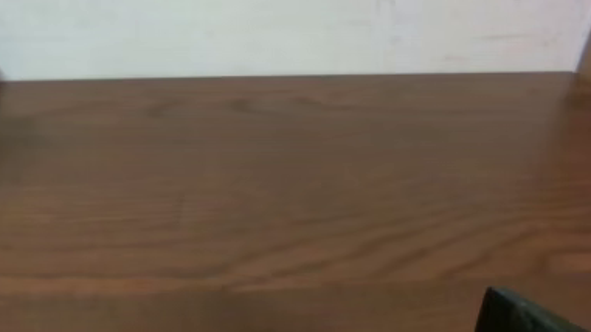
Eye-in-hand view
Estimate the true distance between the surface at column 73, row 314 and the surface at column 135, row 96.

12.2 inches

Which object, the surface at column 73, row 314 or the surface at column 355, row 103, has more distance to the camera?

The surface at column 355, row 103

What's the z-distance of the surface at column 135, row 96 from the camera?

21.4 inches

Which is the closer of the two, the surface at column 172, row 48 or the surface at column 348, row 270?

The surface at column 348, row 270

